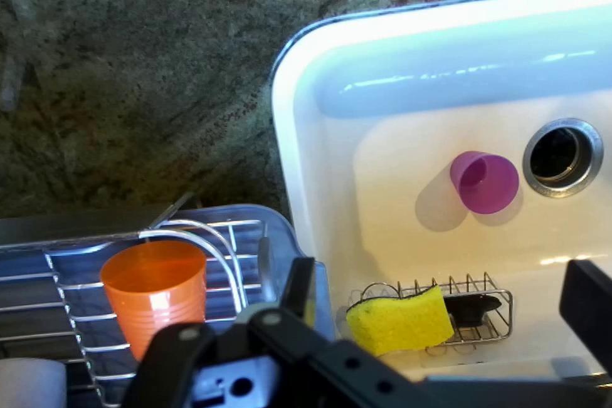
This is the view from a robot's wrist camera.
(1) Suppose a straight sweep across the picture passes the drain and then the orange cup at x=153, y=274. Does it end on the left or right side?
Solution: left
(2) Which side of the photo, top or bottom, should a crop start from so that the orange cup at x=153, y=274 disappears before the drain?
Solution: bottom
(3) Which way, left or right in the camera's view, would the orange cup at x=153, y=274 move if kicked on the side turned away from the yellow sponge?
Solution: right
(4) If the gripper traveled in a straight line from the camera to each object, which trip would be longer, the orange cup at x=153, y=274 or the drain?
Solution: the drain
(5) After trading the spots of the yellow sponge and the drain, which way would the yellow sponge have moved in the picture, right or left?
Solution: right
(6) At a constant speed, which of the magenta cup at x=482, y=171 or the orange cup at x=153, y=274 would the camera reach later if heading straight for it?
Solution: the magenta cup
